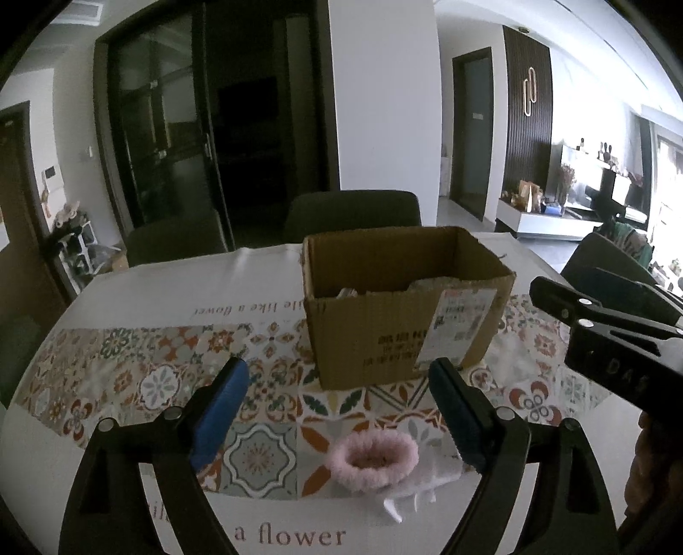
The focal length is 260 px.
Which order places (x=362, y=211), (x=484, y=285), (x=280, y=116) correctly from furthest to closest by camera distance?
1. (x=280, y=116)
2. (x=362, y=211)
3. (x=484, y=285)

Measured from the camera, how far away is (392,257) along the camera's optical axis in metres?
0.378

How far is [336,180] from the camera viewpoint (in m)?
1.361

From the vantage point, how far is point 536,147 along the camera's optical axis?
184.2 centimetres

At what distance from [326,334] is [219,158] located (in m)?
1.545

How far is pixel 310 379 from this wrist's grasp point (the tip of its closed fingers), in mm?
232

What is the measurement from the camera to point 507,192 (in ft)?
6.812

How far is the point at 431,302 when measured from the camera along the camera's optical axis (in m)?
0.247

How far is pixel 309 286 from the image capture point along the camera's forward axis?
26.1cm

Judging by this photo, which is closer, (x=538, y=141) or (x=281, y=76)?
(x=281, y=76)

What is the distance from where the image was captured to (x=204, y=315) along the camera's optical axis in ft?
1.518

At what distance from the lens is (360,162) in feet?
4.297

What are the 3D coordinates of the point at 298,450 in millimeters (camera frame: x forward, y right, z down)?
(259, -46, 183)

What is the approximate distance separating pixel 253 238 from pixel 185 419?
1.749 m

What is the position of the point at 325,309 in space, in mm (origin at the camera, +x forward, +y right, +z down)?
(237, -12, 17)

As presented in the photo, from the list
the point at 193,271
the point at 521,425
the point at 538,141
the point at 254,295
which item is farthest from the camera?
the point at 538,141

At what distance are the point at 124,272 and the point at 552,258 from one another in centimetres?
308.7

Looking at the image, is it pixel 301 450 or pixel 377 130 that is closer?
pixel 301 450

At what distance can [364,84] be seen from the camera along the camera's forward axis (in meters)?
1.046

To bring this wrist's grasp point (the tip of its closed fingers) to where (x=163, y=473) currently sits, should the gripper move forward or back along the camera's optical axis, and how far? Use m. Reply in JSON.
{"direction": "back", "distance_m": 0.084}

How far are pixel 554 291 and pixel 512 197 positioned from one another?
8.573ft

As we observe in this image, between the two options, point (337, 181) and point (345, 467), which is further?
point (337, 181)

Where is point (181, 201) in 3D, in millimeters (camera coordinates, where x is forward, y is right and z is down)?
(1440, -1039, -589)

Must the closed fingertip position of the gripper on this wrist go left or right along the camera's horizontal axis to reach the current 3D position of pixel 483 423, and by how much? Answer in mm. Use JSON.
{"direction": "right", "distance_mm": 47}

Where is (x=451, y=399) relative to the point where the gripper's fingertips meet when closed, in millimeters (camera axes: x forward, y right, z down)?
(-42, 44, 7)

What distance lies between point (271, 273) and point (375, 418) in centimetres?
39.0

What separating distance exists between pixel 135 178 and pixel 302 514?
1992 mm
